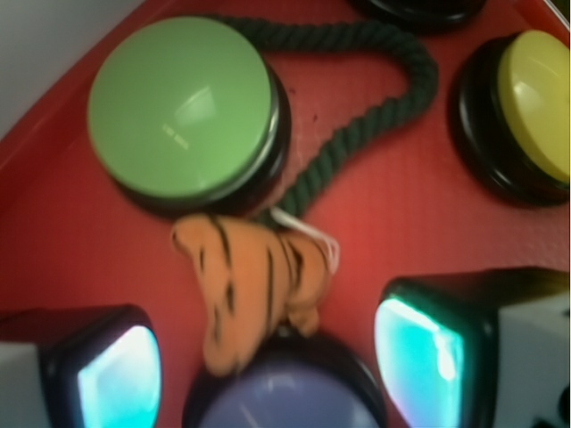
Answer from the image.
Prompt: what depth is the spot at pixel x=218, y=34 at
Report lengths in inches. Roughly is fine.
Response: Maybe 4 inches.

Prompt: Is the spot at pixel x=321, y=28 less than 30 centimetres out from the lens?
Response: yes

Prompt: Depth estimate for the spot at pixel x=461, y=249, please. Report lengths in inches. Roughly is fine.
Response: It's roughly 5 inches from the lens.

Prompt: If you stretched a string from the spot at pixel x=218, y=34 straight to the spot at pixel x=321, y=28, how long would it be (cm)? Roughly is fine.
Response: Looks like 5 centimetres.

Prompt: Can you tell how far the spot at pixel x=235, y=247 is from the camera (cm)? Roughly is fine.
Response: 9 centimetres.

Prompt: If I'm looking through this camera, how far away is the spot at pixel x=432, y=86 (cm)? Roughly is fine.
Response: Roughly 13 centimetres.

